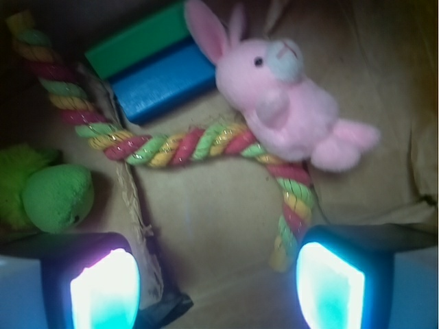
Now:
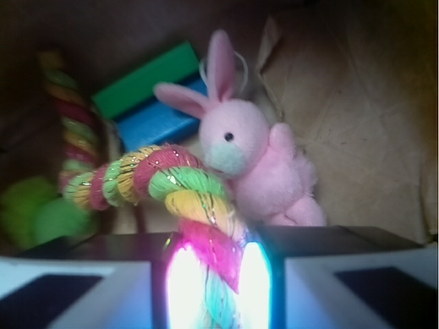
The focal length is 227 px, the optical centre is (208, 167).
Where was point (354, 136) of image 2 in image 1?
[353, 104]
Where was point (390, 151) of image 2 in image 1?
[384, 118]
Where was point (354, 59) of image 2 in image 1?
[357, 28]
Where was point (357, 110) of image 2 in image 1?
[356, 78]
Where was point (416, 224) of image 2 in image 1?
[402, 186]
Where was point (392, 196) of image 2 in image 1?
[383, 160]
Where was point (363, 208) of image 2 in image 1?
[357, 171]
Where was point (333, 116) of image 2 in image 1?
[334, 83]
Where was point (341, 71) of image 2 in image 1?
[345, 39]
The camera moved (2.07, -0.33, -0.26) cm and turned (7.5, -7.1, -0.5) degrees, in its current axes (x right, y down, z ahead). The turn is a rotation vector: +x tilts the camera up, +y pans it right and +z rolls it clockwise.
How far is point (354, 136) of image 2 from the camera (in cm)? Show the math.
Same point in image 1: (353, 104)
Lens distortion: too large to triangulate
Depth ≈ 13.4 cm
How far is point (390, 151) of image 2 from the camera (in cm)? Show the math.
Same point in image 1: (384, 118)
Lens distortion: too large to triangulate
Depth ≈ 12.8 cm
